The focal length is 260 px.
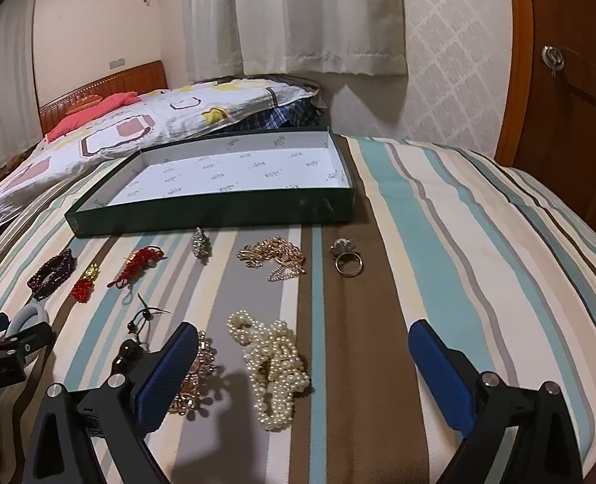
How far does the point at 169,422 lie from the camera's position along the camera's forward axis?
0.10 m

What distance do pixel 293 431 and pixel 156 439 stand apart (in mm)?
74

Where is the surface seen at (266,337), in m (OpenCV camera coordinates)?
(-0.017, 0.051, 0.133)

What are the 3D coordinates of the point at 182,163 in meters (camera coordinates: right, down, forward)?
(-0.188, -0.129, 0.380)

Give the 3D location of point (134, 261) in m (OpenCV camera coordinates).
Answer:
(-0.137, 0.015, 0.186)

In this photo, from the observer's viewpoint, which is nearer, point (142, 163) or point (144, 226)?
point (144, 226)

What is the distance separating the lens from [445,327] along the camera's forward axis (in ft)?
0.46

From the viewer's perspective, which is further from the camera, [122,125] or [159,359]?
[122,125]

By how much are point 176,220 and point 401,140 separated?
0.49 meters

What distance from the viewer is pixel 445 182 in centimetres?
30.1

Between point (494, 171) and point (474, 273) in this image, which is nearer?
point (474, 273)

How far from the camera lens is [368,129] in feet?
2.99

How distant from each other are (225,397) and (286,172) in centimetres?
26.7

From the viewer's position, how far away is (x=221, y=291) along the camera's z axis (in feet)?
0.57

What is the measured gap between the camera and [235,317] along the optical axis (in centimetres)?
15.0

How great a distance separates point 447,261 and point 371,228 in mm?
73

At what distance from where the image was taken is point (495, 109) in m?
0.52

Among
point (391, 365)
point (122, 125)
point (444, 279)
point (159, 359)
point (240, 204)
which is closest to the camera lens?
point (159, 359)

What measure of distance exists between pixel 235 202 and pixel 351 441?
192 millimetres

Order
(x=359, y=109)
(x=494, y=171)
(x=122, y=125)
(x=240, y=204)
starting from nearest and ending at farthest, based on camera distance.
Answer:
(x=240, y=204) → (x=494, y=171) → (x=122, y=125) → (x=359, y=109)

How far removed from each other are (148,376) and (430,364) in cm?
10.5

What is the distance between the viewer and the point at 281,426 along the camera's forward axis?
0.10m

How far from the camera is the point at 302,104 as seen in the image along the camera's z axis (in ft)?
3.02
